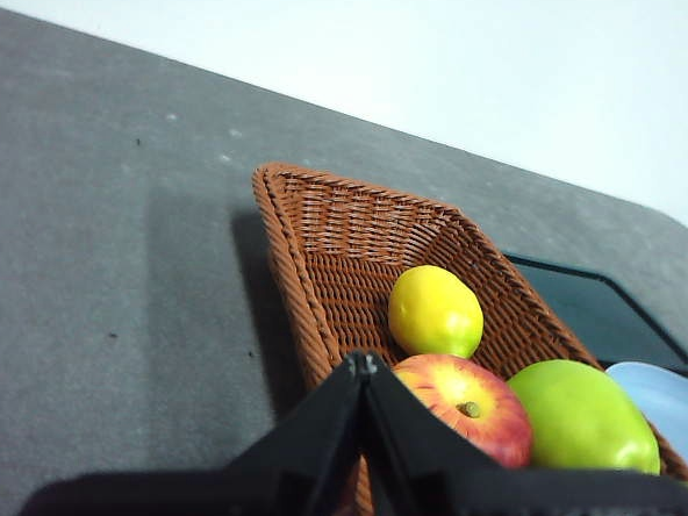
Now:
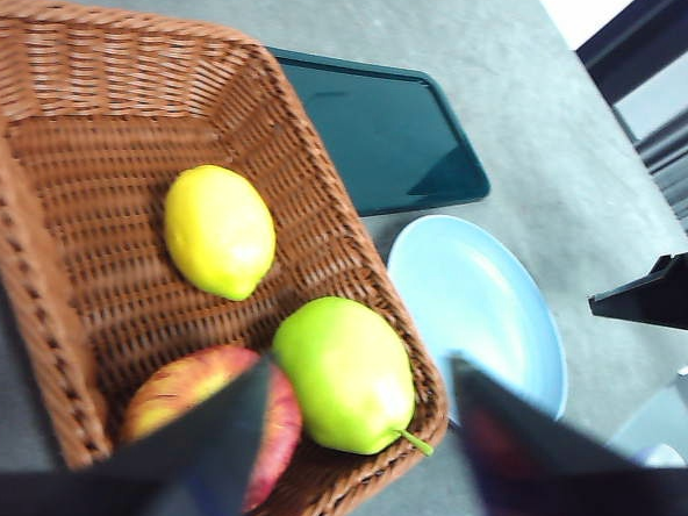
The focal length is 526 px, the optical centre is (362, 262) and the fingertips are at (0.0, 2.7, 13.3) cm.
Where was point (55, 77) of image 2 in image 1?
[316, 222]
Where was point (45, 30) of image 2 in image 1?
[317, 189]
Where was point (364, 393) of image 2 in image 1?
[600, 423]
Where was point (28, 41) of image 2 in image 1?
[305, 195]
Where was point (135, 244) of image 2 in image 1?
[363, 330]
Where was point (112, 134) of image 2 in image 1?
[348, 267]
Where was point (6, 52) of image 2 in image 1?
[291, 200]
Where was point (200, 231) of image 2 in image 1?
[421, 298]
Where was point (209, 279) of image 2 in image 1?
[428, 338]
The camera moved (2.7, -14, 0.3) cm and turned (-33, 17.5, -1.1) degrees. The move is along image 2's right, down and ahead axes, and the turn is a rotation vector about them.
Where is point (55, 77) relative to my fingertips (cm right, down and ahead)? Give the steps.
Match in image 1: (316, 222)
Lens distortion: small
Corrected for the turn = (316, 222) rotated by (33, -17.5, 1.1) degrees = (106, -169)
Parallax in y = -169 − 77 = -246 px
Pixels from centre = -169 − 262 = -431 px
Depth = (focal length × move down − pixels from centre × move ahead) ÷ parallax = (526 × (-14) − (-431) × 0.3) ÷ (-246) = (-7364 − (-129.3)) ÷ (-246) = -7234.7 ÷ (-246) = 29.4 cm
Right of the camera ≈ -17.0 cm
Down from the camera ≈ -10.3 cm
From the fingertips = (right, down, depth) − fingertips = (-17.0, -10.3, 29.4) − (0.0, 2.7, 13.3) = (-17.0, -13.0, 16.1) cm
Would the fingertips close on that exact spot? no
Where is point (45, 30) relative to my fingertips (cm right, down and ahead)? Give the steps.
Match in image 1: (317, 189)
Lens distortion: small
Corrected for the turn = (317, 189) rotated by (33, -17.5, 1.1) degrees = (100, -229)
Parallax in y = -229 − 30 = -259 px
Pixels from centre = -229 − 262 = -491 px
Depth = (focal length × move down − pixels from centre × move ahead) ÷ parallax = (526 × (-14) − (-491) × 0.3) ÷ (-259) = (-7364 − (-147.3)) ÷ (-259) = -7216.7 ÷ (-259) = 27.9 cm
Right of the camera ≈ -16.7 cm
Down from the camera ≈ -12.2 cm
From the fingertips = (right, down, depth) − fingertips = (-16.7, -12.2, 27.9) − (0.0, 2.7, 13.3) = (-16.7, -14.9, 14.6) cm
Would the fingertips close on that exact spot? no
